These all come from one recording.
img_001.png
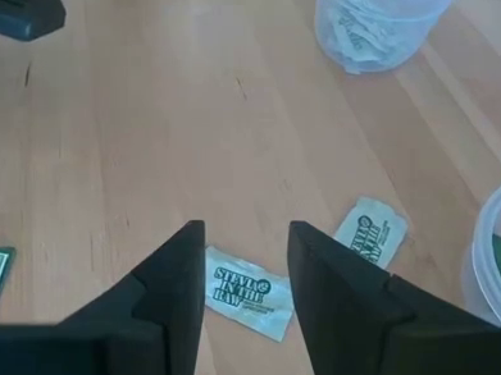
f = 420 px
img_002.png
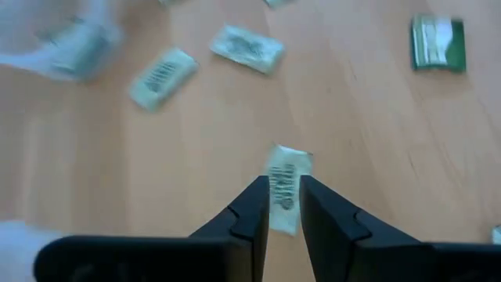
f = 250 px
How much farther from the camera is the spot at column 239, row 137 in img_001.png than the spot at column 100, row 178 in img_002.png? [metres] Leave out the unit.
0.093

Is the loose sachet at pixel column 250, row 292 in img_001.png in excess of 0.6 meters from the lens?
no

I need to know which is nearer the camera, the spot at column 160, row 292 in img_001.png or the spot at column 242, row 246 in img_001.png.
spot at column 160, row 292 in img_001.png

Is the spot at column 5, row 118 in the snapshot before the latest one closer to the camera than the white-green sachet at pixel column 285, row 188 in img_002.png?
no

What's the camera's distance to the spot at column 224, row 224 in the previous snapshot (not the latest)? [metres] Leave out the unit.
0.261

